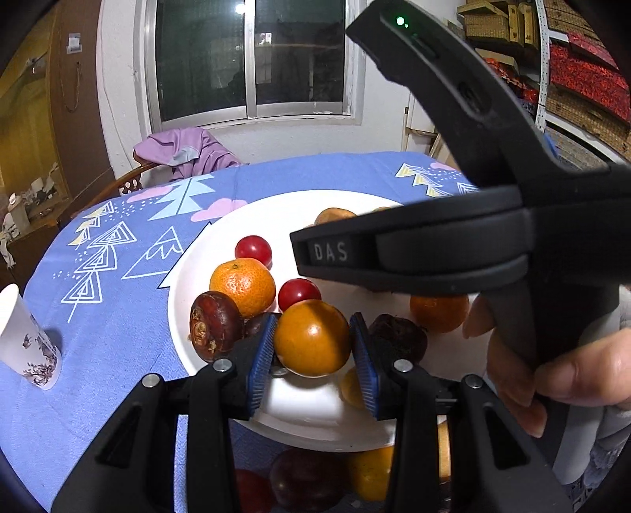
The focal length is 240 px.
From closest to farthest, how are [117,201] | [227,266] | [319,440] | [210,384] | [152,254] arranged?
[210,384], [319,440], [227,266], [152,254], [117,201]

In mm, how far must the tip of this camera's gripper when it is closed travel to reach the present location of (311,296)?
32

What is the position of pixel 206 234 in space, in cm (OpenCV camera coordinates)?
(-9.5, -2.3, 20.4)

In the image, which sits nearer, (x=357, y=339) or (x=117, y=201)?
(x=357, y=339)

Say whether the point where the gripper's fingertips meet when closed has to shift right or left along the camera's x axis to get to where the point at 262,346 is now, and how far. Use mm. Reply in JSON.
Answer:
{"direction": "left", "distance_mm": 20}

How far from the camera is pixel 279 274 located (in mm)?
211

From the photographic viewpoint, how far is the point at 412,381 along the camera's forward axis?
6.7 centimetres

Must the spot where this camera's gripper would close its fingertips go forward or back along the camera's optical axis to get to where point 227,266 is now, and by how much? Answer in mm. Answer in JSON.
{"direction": "forward", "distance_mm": 25}

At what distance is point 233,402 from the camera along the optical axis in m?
0.062

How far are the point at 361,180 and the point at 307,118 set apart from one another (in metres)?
0.951

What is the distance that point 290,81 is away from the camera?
1037mm

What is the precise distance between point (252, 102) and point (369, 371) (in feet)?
4.379

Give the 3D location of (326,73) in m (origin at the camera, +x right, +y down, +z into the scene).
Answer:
(0.083, -1.025, 1.048)

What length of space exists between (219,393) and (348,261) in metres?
0.056

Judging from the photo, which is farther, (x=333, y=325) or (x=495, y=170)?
(x=333, y=325)

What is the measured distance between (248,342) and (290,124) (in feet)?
4.035

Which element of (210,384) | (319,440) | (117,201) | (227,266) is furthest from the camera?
(117,201)

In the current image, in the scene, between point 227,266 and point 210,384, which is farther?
point 227,266

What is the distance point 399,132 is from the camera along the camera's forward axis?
1234 millimetres

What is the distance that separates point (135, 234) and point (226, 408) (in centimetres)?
31.0

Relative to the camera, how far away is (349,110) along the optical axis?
1189mm

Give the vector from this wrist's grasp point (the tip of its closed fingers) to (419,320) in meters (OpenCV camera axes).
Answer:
(0.073, 0.006, 0.020)

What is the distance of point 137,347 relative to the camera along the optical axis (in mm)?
151

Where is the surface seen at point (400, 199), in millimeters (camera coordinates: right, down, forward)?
(132, -90, 338)

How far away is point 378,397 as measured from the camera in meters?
0.066

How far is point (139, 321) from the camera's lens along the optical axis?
17.0 centimetres

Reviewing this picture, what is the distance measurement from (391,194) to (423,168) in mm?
168
